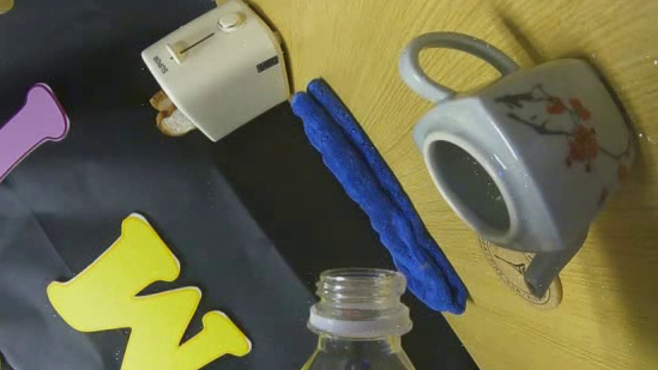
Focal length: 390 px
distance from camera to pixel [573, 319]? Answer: 209 mm
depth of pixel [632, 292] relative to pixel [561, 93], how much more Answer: 43 mm
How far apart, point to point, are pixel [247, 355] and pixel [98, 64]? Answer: 690 mm
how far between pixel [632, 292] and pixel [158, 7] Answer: 812 mm
